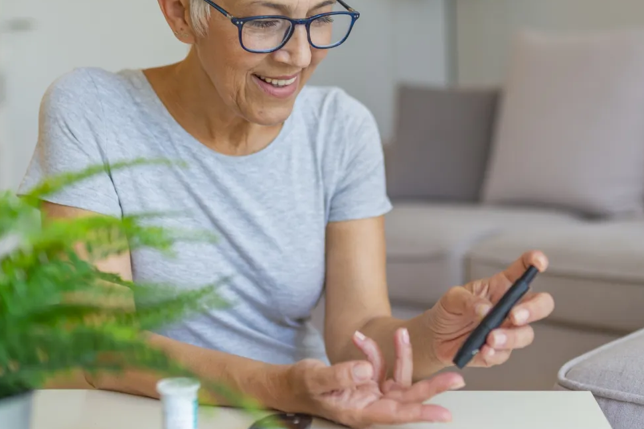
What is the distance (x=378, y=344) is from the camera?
112 cm

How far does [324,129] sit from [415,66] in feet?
9.89

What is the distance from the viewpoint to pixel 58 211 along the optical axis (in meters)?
1.07

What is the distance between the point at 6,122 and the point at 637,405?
11.1 ft

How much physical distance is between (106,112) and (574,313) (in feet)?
3.95

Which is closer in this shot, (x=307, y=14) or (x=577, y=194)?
(x=307, y=14)

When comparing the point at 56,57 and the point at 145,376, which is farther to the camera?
the point at 56,57

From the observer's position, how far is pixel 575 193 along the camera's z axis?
2.58 meters

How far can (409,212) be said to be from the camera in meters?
2.64

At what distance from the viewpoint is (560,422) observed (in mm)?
808

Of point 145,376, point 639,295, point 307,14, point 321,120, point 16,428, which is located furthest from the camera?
point 639,295

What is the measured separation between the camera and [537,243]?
83.5 inches

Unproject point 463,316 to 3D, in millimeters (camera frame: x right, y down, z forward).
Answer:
(146, 106, 981)

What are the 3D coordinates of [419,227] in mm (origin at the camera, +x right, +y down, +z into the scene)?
(247, 33, 2376)

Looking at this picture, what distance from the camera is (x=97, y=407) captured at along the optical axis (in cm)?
89

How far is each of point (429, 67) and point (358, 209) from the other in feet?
10.2

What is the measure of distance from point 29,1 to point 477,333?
11.2ft

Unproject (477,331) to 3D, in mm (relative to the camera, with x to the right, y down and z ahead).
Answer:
(144, 109, 877)

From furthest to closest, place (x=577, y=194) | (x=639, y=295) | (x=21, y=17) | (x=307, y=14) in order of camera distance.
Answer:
(x=21, y=17) > (x=577, y=194) > (x=639, y=295) > (x=307, y=14)

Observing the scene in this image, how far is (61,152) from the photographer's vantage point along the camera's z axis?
111 centimetres

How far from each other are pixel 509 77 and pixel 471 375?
107cm

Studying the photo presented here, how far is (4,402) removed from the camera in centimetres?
54
